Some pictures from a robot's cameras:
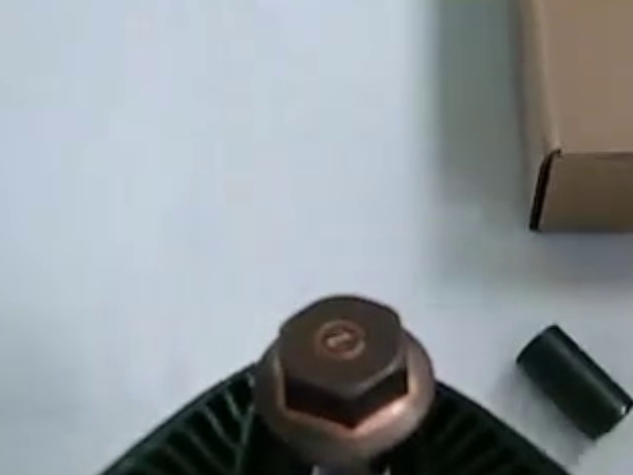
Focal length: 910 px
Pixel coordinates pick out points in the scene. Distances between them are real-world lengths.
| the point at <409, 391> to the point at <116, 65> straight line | 27.9 centimeters |
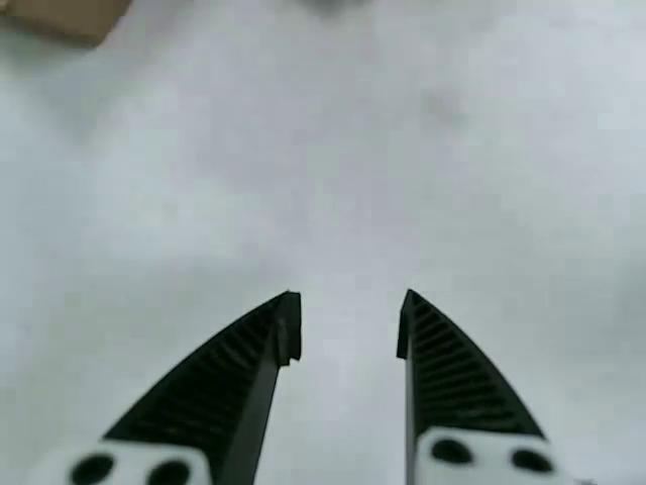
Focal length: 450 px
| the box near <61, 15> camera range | 15.2 centimeters |
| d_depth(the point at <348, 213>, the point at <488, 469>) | 12.1 centimeters |
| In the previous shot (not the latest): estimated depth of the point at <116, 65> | 36.4 centimeters |
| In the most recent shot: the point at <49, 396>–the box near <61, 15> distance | 18.1 centimeters |
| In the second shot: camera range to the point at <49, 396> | 23.2 centimeters |
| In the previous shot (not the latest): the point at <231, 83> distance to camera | 35.3 centimeters |
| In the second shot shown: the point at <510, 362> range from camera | 20.0 centimeters |
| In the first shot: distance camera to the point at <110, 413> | 29.5 centimeters |
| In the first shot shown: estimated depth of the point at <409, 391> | 11.4 centimeters |
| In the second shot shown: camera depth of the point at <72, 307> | 21.6 centimeters |
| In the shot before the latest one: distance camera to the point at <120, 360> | 30.3 centimeters |
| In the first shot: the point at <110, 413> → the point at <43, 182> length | 9.5 centimeters |
